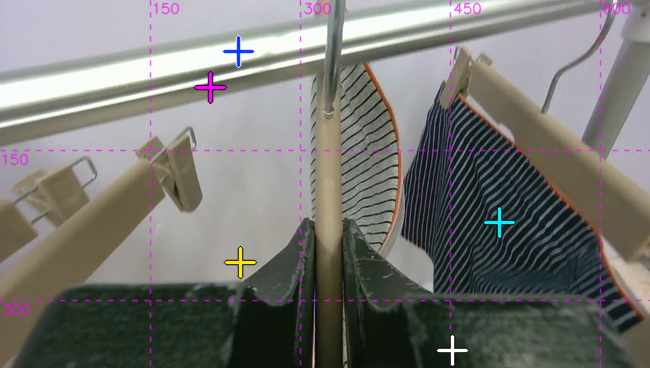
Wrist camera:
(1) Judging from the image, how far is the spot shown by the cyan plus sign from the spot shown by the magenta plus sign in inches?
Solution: 8.5
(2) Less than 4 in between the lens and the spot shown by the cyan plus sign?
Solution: No.
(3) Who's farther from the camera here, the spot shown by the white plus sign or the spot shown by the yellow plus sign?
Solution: spot shown by the yellow plus sign
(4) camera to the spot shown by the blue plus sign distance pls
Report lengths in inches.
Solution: 4.7
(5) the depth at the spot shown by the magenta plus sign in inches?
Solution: 4.7
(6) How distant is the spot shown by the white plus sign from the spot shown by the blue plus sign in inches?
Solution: 4.6
